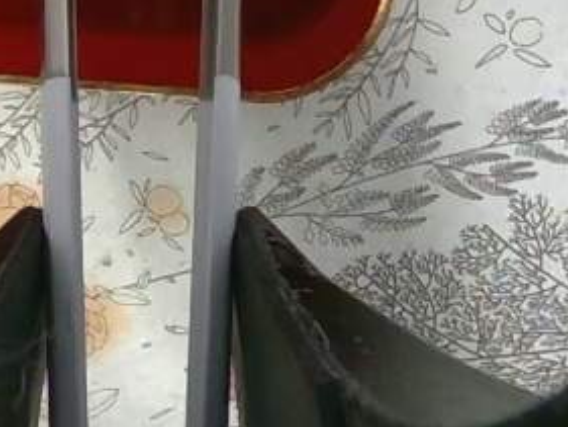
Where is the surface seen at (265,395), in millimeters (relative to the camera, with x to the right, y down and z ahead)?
(-2, 19, 95)

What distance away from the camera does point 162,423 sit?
284 millimetres

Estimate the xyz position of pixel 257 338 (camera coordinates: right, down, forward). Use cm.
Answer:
(-0.3, 1.4, 10.3)

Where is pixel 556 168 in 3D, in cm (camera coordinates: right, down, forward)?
(7.2, -1.3, 25.1)

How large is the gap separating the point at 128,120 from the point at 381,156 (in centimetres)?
7.0

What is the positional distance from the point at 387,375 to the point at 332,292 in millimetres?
27

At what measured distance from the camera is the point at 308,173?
0.811ft

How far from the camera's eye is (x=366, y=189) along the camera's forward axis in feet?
0.822

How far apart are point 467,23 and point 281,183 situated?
65 millimetres

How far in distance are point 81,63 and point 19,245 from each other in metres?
0.106

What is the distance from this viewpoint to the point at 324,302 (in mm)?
103

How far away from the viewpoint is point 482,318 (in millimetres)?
272

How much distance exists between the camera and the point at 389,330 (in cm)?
9.6

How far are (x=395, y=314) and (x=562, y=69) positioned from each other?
0.084 metres

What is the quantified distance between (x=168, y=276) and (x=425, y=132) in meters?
0.084

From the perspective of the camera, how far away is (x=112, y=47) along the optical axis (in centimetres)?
21.8

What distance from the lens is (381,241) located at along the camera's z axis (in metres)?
0.258

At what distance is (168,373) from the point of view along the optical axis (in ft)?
0.903
